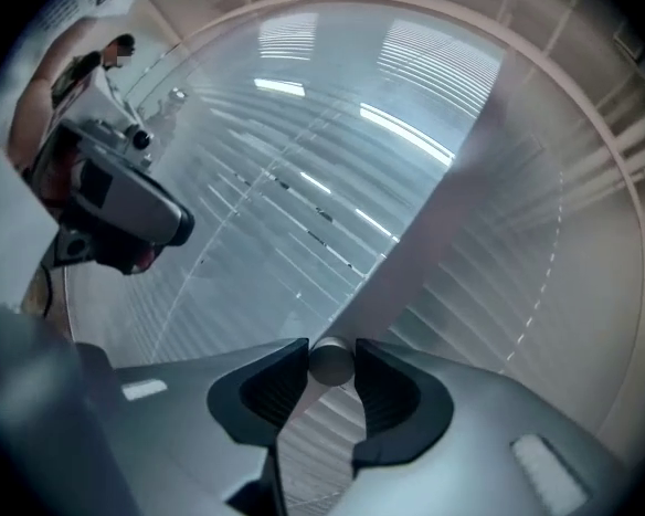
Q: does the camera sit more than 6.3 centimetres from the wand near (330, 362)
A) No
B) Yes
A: B)
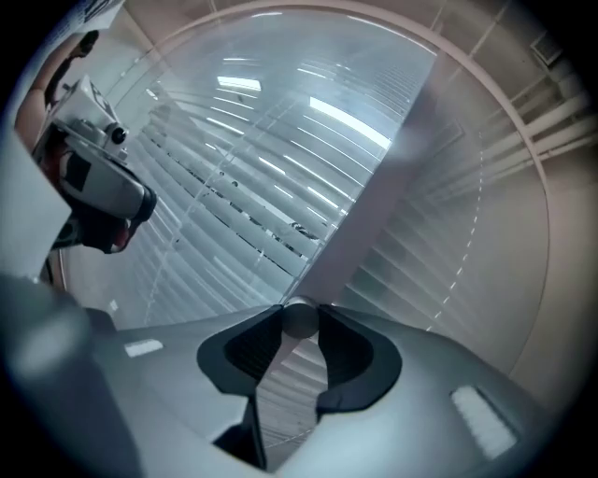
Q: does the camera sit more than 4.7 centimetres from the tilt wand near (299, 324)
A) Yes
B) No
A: A)
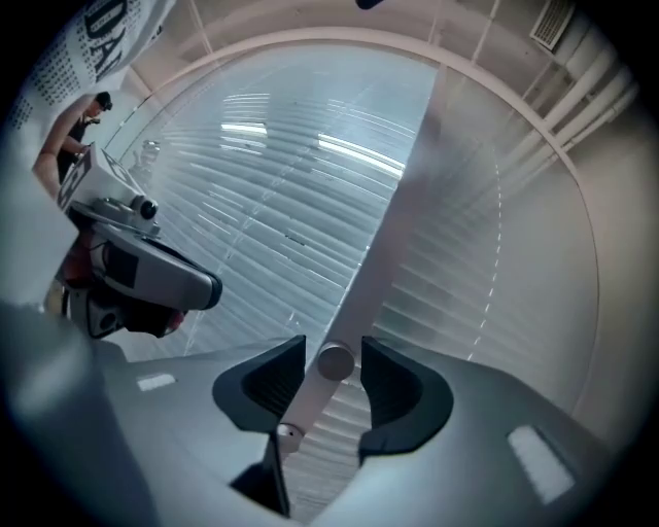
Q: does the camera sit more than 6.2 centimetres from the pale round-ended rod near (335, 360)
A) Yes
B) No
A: A)
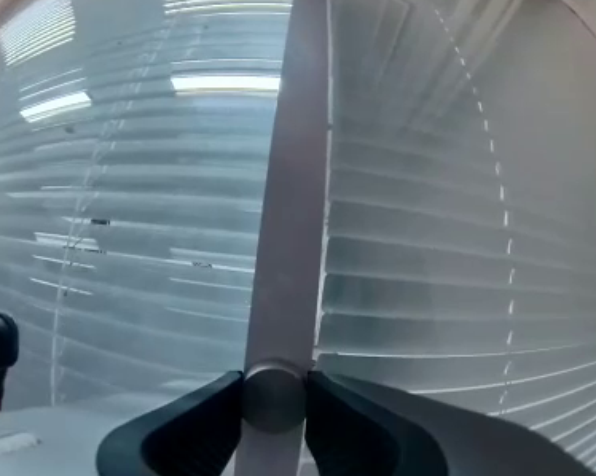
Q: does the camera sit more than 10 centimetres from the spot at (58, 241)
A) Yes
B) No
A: A)
